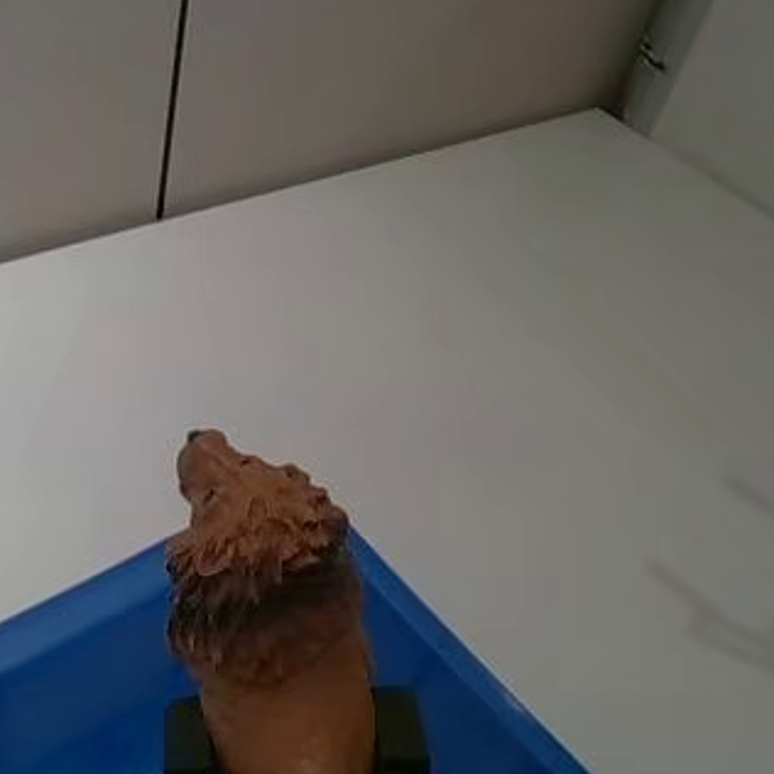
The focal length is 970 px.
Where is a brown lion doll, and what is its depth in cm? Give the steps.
Location: (268, 608)
Edges: (199, 687), (367, 669)
Apparent span = √((367 - 199)² + (687 - 669)²) = 169 px
True span ≈ 2.9 cm
Distance from the camera = focal length · true span / apparent span = 970 · 2.9 / 169 = 16.6 cm
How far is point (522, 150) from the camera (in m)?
0.702
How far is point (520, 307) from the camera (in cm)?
56.2
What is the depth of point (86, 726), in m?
0.326
